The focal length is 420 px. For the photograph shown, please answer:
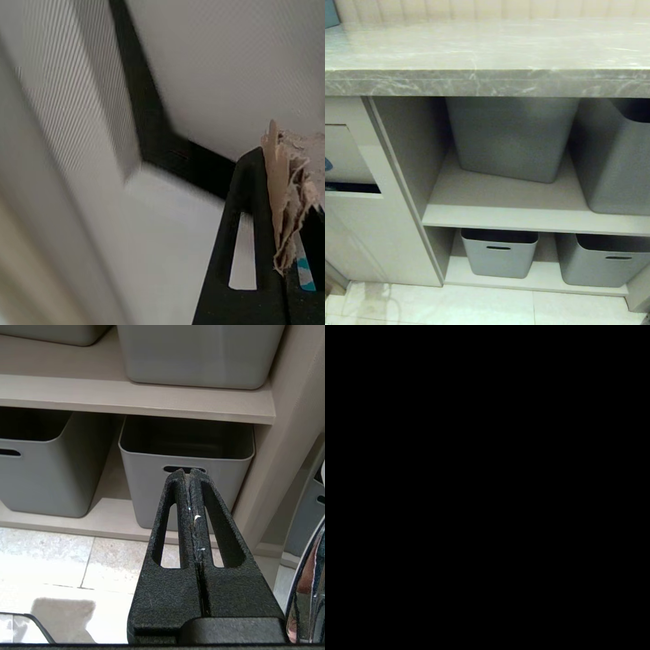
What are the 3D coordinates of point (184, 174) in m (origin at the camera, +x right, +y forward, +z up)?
(0.010, 0.186, -0.005)

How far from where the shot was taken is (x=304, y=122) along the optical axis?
120mm

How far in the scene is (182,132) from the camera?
16.3 cm

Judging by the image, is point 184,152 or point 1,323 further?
point 1,323

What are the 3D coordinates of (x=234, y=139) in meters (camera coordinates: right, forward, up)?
(0.026, 0.147, 0.008)

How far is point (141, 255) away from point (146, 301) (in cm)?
8.7

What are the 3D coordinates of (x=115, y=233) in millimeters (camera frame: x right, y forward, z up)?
(-28, 266, -44)

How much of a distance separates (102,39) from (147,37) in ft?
0.06

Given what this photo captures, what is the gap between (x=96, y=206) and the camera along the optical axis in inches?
9.79

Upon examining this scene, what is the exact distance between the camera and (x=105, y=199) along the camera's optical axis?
0.24 m

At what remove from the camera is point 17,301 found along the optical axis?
1.157 feet

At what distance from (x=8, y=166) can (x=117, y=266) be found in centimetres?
10.1

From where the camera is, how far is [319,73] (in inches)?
4.14

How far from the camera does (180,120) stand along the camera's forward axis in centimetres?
15.8

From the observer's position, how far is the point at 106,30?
14.4 cm

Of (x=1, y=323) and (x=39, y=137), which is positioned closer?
(x=39, y=137)

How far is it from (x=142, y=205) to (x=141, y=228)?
0.02 m

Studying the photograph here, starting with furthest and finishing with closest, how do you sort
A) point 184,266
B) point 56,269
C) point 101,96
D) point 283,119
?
point 56,269
point 184,266
point 101,96
point 283,119

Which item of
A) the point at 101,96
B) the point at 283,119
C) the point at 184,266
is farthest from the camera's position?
the point at 184,266

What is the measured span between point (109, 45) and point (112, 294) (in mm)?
274

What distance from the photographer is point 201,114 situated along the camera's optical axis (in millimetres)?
149
